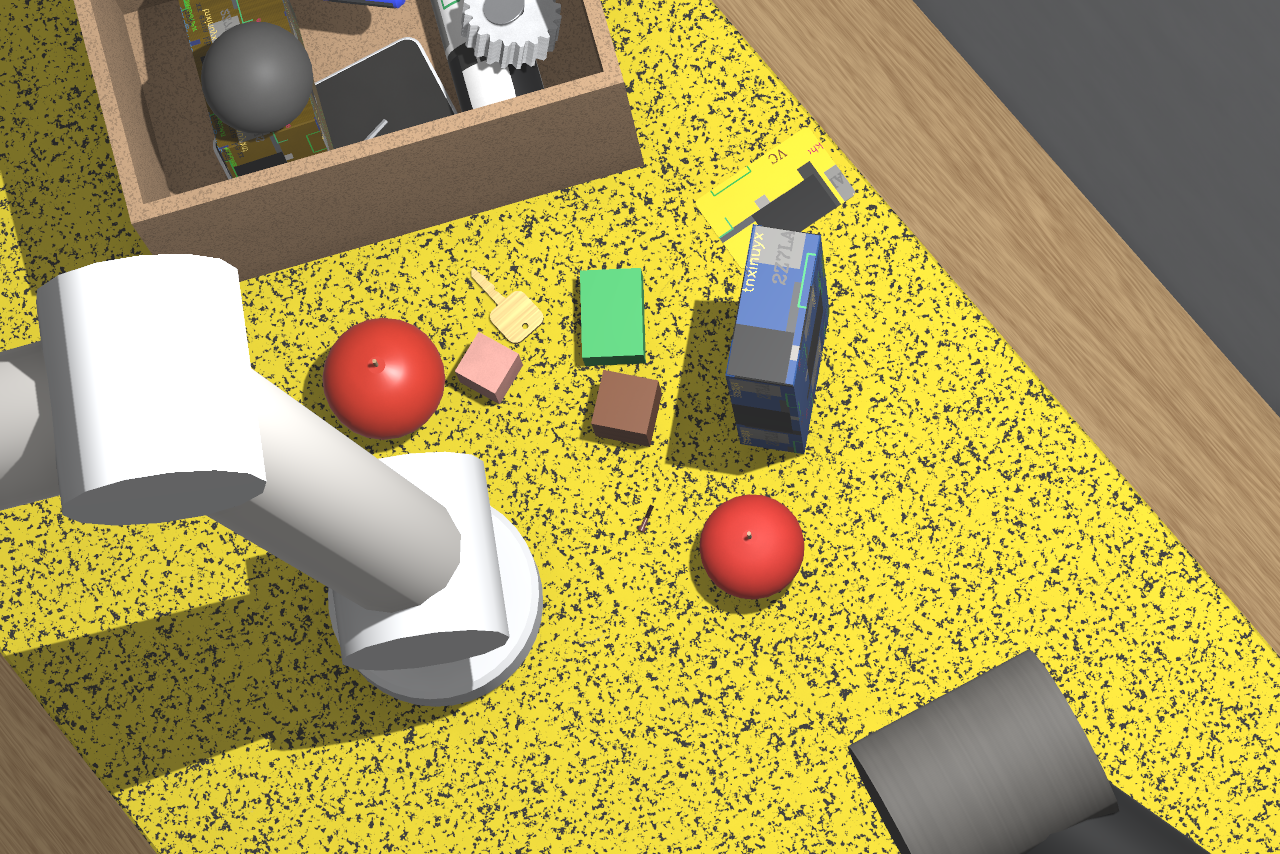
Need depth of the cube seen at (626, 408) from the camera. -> 8.5 ft
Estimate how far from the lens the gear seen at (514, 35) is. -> 8.5 ft
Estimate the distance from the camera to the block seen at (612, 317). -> 8.6 ft
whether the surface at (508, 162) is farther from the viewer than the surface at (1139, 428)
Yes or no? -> no
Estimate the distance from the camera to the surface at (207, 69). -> 8.3 ft
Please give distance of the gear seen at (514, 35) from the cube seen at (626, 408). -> 0.8 ft
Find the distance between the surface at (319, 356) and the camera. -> 8.7 ft
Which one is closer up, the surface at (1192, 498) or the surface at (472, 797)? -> the surface at (472, 797)
